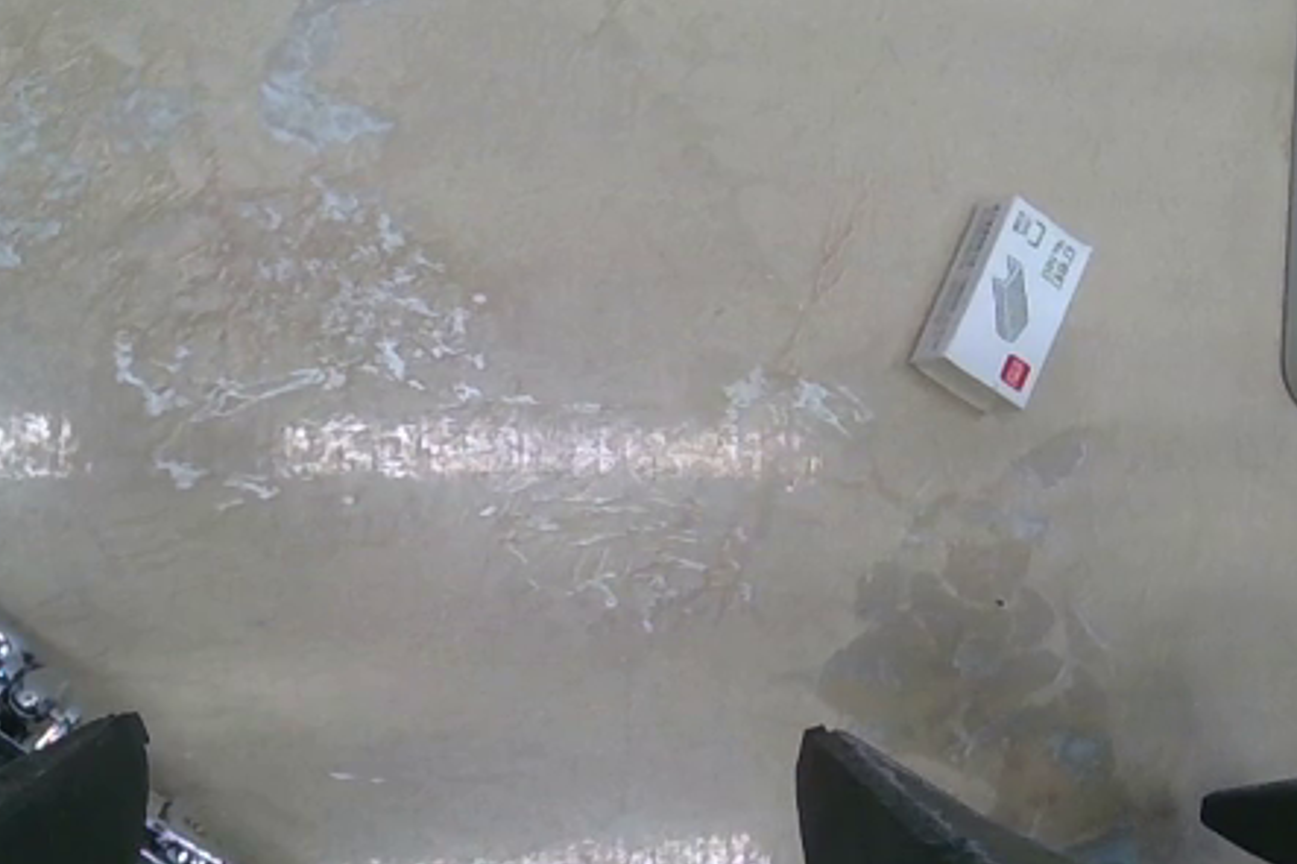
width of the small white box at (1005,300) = 0.035 m
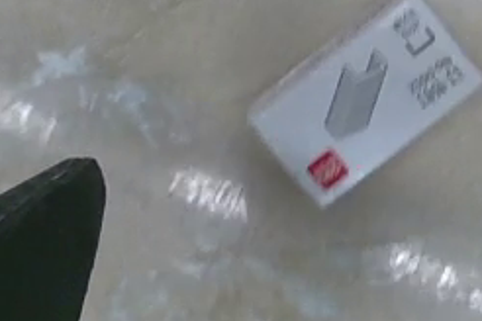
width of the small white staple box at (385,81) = 0.032 m
